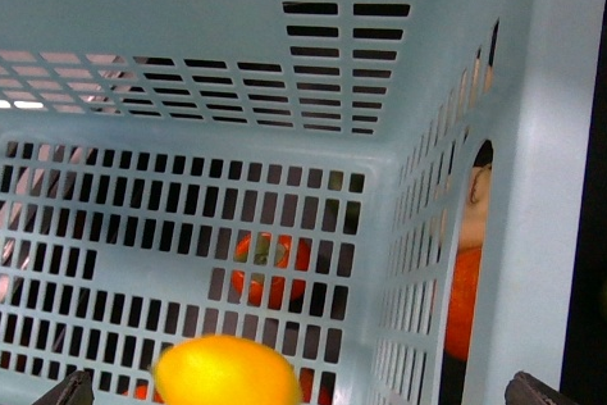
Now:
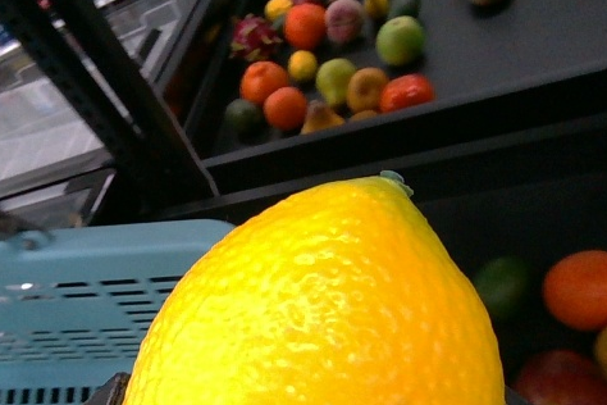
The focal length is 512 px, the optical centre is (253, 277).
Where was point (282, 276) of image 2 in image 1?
moved
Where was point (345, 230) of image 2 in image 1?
moved
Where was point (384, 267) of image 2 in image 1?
moved
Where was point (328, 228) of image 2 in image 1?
moved
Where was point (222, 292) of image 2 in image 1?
moved
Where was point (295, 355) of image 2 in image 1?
moved
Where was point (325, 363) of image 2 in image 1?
moved
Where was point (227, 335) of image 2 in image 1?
moved
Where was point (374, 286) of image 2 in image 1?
moved
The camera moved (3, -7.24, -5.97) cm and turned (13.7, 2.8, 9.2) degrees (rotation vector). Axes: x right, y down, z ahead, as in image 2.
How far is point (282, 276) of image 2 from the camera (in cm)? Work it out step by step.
Same point in image 1: it moved, so can't triangulate
Depth by eye ≈ 7.2 cm
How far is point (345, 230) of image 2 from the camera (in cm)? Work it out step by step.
Same point in image 1: it moved, so can't triangulate
Depth by eye ≈ 7.5 cm
